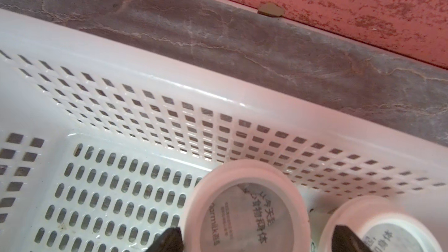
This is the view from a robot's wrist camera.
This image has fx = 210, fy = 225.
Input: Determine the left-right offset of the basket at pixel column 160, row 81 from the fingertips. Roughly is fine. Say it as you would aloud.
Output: left forty-five millimetres
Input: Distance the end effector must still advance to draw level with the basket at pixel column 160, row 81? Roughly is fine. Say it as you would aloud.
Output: thirty-three millimetres
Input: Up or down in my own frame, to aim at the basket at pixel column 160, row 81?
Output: up
